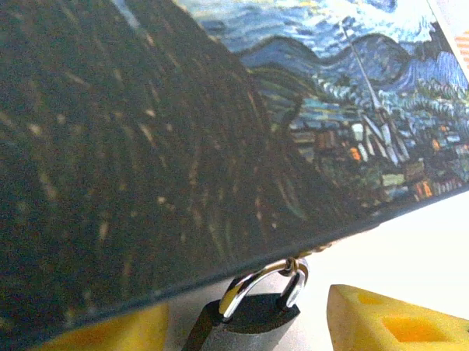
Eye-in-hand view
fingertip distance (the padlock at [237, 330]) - 1.0 cm.
